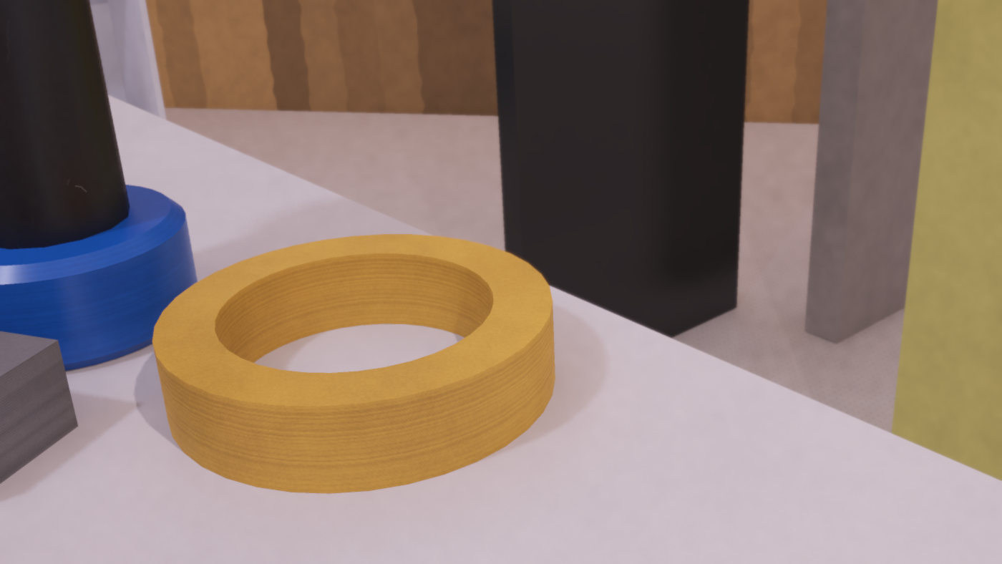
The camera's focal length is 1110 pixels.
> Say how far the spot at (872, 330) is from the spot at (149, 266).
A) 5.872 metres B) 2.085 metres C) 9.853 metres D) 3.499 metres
B) 2.085 metres
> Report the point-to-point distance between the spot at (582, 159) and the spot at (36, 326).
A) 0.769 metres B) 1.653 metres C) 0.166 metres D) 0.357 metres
B) 1.653 metres
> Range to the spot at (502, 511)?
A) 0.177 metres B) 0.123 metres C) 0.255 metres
C) 0.255 metres
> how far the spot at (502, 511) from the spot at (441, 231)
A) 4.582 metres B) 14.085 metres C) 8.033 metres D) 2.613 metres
D) 2.613 metres
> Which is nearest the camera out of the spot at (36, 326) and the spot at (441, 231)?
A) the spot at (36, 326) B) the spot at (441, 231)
A) the spot at (36, 326)
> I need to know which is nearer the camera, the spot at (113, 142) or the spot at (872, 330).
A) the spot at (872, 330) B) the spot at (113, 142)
B) the spot at (113, 142)
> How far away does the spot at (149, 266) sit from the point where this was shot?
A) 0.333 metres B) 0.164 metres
A) 0.333 metres
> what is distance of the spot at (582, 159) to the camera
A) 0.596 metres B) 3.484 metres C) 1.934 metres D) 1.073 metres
C) 1.934 metres
